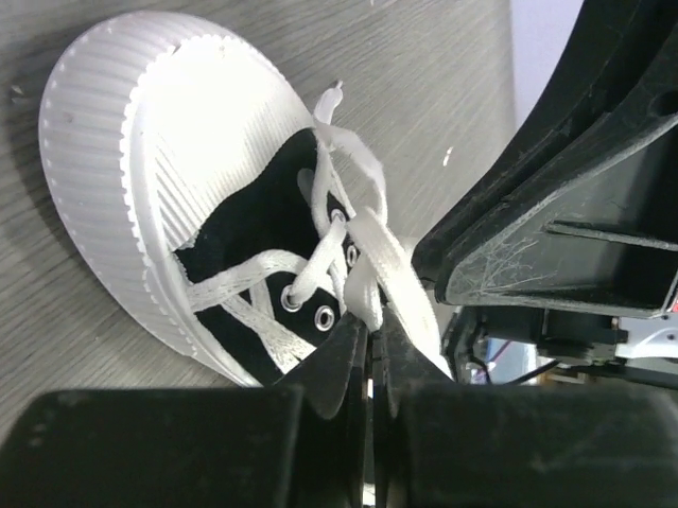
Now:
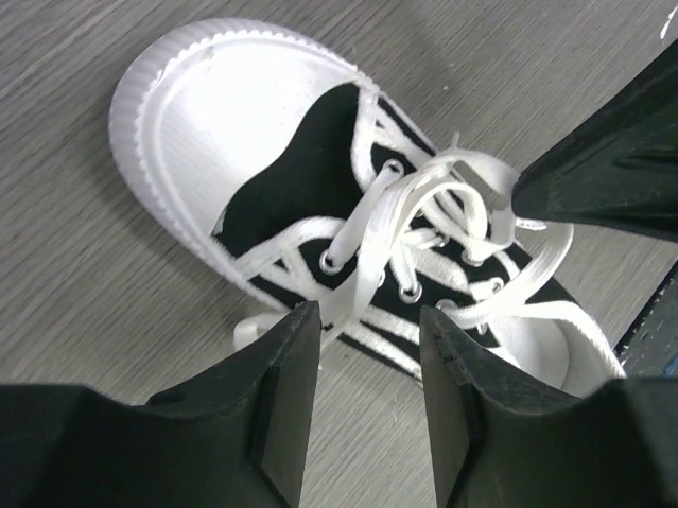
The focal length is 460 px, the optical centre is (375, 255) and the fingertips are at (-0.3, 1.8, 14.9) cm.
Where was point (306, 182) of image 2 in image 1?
[271, 214]
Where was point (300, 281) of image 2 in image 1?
[261, 317]
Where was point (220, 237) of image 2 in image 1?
[183, 254]
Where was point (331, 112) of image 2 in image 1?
[294, 151]
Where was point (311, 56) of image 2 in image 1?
[288, 91]
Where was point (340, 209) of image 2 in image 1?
[296, 247]
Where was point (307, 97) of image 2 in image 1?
[286, 130]
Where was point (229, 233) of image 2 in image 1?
[198, 252]
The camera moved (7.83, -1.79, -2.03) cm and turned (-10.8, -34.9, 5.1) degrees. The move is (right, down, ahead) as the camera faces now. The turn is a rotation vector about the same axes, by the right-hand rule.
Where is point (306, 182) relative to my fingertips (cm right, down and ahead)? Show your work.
In image 1: (271, 214)
Lens distortion: small
With the camera's turn undone = (271, 214) rotated by (10.8, 34.9, -5.1) degrees = (556, 114)
Parallax in x = 556 - 306 = 250 px
Pixels from centre = 556 - 375 = 181 px
Depth = (focal length * move right - pixels from centre * move ahead) / parallax = (460 * 7.83 - 181 * (-2.03)) / 250 = (3601.8 - (-367.43)) / 250 = 3969.23 / 250 = 15.9 cm
Right of the camera = (x - centre x) * depth / focal length = (306 - 375) * 15.9 / 460 = -2.4 cm
Down from the camera = (y - centre y) * depth / focal length = (182 - 255) * 15.9 / 460 = -2.5 cm
Offset = (right, down, depth) - fingertips = (-2.4, -2.5, 15.9) - (-0.3, 1.8, 14.9) = (-2.1, -4.3, 1.0) cm
Would the fingertips close on that exact spot? no
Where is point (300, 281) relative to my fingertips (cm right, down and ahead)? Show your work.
In image 1: (261, 317)
Lens distortion: small
With the camera's turn undone = (261, 317) rotated by (10.8, 34.9, -5.1) degrees = (554, 225)
Parallax in x = 554 - 300 = 254 px
Pixels from centre = 554 - 375 = 179 px
Depth = (focal length * move right - pixels from centre * move ahead) / parallax = (460 * 7.83 - 179 * (-2.03)) / 254 = (3601.8 - (-363.37)) / 254 = 3965.17 / 254 = 15.6 cm
Right of the camera = (x - centre x) * depth / focal length = (300 - 375) * 15.6 / 460 = -2.5 cm
Down from the camera = (y - centre y) * depth / focal length = (281 - 255) * 15.6 / 460 = 0.9 cm
Offset = (right, down, depth) - fingertips = (-2.5, 0.9, 15.6) - (-0.3, 1.8, 14.9) = (-2.2, -0.9, 0.7) cm
Would the fingertips close on that exact spot? maybe
